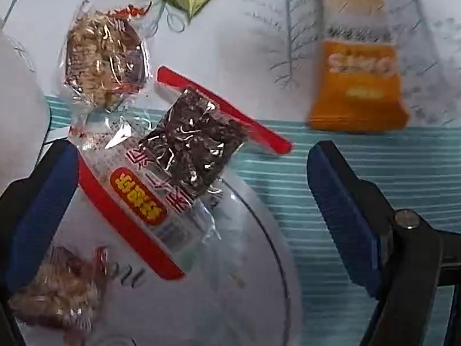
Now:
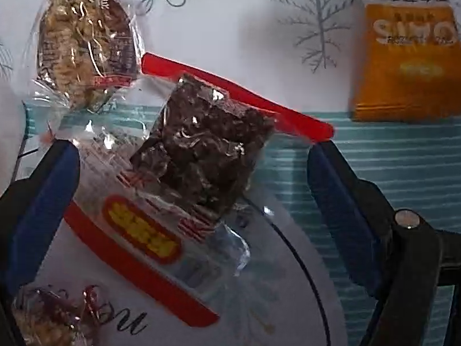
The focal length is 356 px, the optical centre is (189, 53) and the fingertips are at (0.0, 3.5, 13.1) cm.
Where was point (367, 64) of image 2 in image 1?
[322, 86]
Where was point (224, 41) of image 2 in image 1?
[213, 63]
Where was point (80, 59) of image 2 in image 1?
[103, 69]
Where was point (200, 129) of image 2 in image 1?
[194, 128]
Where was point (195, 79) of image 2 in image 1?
[196, 92]
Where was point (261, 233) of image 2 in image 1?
[234, 209]
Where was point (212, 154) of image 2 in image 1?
[200, 148]
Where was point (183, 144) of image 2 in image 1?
[179, 137]
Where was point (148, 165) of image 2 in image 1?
[151, 149]
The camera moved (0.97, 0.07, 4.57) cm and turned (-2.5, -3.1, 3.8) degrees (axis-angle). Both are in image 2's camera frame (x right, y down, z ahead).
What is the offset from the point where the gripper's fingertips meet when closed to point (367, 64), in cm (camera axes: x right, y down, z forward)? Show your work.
In image 1: (322, 86)
Lens distortion: too large to triangulate
Estimated depth ~ 12.6 cm
Right of the camera ~ 6.9 cm
Down from the camera ~ 0.4 cm
Offset = (right, down, depth) - fingertips = (6.9, 0.4, 12.6) - (0.0, 3.5, 13.1) = (6.9, -3.1, -0.5) cm
Between the fingers? no
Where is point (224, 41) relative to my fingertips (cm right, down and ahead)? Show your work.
In image 1: (213, 63)
Lens distortion: small
Without the rotation = (213, 63) rotated by (2.5, 3.1, -3.8) degrees = (233, 45)
Shift in x = 233 - 224 = 9 px, too small to triangulate
Estimated depth ~ 16.3 cm
Right of the camera = (x - centre x) * depth / focal length = (224 - 189) * 16.3 / 356 = 1.6 cm
Down from the camera = (y - centre y) * depth / focal length = (41 - 53) * 16.3 / 356 = -0.5 cm
Offset = (right, down, depth) - fingertips = (1.6, -0.5, 16.3) - (0.0, 3.5, 13.1) = (1.6, -4.0, 3.2) cm
Between the fingers? no
